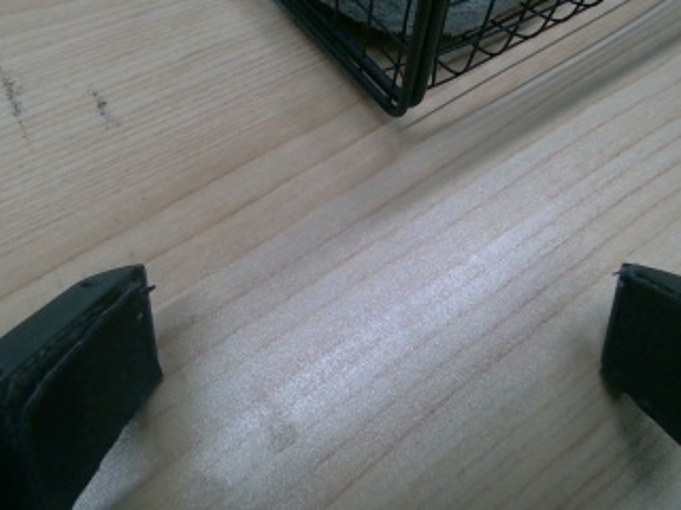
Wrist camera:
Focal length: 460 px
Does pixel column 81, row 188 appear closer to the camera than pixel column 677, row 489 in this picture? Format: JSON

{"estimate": false}

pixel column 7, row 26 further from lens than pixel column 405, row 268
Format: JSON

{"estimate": true}

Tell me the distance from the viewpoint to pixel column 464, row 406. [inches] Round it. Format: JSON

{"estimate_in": 4}

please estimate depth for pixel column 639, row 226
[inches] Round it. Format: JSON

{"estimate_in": 4}

